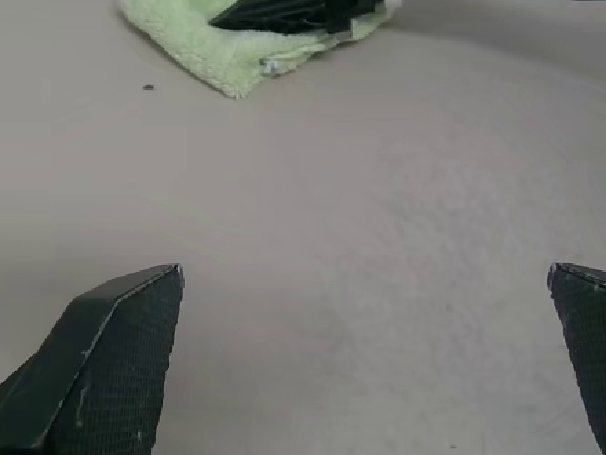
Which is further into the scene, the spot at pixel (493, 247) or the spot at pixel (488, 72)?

the spot at pixel (488, 72)

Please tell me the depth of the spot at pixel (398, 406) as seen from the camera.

~17.7 centimetres

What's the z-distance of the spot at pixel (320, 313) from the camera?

~19.5 centimetres

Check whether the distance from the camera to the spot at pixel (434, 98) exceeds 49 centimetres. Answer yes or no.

no

